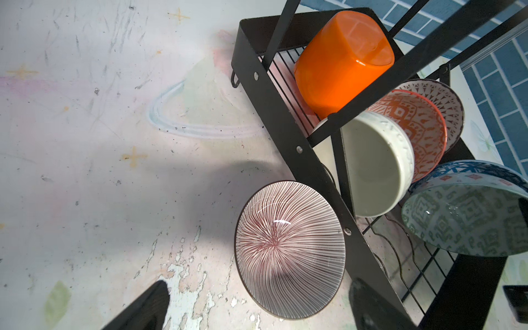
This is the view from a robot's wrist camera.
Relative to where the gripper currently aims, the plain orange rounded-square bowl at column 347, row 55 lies 99mm right and 110mm up.
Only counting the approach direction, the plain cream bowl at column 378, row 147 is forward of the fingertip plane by 96mm.
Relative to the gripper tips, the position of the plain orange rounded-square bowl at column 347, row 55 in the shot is higher.
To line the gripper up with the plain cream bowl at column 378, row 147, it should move 110mm right and 39mm up.
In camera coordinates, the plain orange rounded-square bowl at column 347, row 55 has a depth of 196mm.
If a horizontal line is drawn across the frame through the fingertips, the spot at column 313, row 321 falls below it.
